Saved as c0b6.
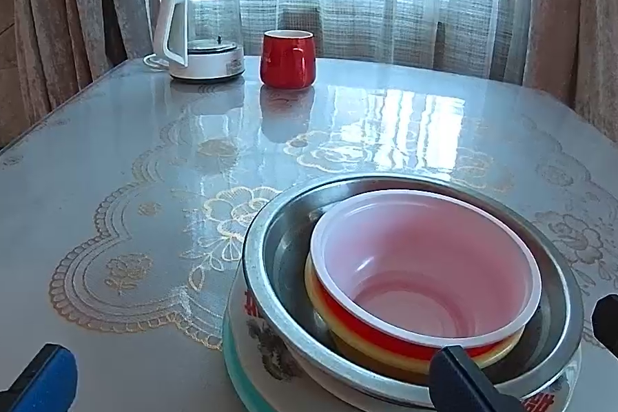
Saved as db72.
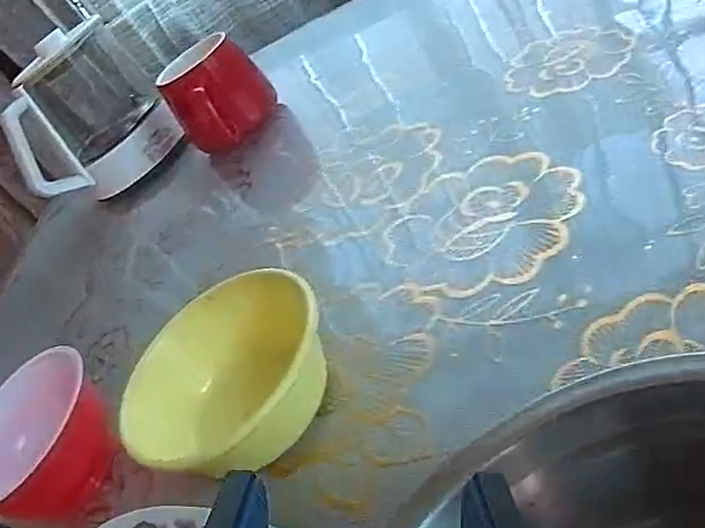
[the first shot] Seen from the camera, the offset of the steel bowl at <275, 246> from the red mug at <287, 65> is 4.4 centimetres left, 25.2 centimetres down and 40.8 centimetres back.
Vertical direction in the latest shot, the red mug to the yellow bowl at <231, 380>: down.
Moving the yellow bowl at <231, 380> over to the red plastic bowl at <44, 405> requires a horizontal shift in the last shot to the left.
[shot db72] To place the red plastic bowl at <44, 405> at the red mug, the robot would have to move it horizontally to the right in the image.
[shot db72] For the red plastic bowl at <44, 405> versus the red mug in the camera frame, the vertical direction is down.
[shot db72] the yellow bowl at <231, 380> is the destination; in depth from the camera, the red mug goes closer
